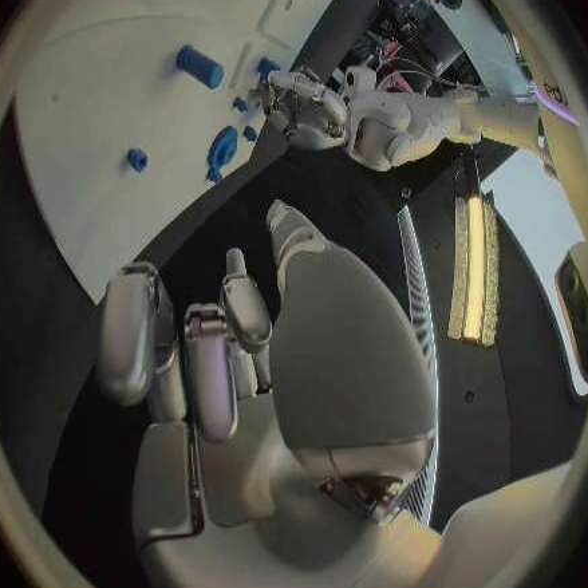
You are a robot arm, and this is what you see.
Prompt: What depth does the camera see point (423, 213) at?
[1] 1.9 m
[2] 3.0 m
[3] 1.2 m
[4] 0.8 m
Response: 1

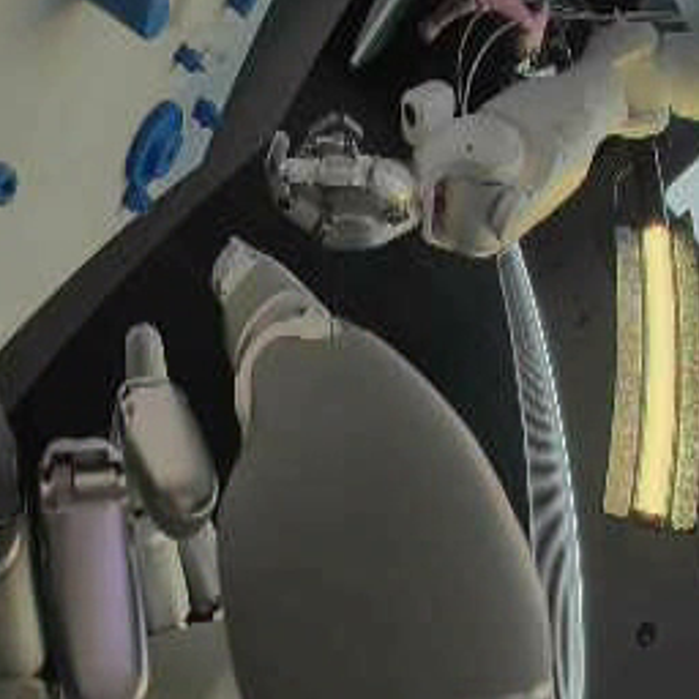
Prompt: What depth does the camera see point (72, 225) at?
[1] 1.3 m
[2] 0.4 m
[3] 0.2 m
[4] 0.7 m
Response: 3

